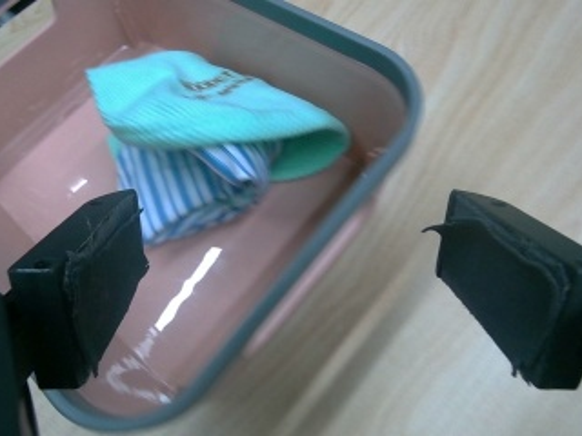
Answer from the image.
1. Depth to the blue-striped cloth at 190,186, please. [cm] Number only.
22.1
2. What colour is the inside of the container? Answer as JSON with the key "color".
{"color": "pink"}
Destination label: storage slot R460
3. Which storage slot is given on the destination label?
Slot R460
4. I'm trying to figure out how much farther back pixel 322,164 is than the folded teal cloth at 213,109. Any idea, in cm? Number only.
5.1
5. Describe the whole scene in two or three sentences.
A pink container with a grey rim sits on a light wood-patterned surface. Inside it are a teal cloth with dark lettering and a blue and white striped cloth, partly overlapping. Two black gripper fingers show at the left and right edges of the view.
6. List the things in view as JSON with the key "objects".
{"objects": ["container", "teal cloth", "striped cloth", "wood-patterned surface", "gripper fingers"]}
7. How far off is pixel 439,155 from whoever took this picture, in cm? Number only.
25.5
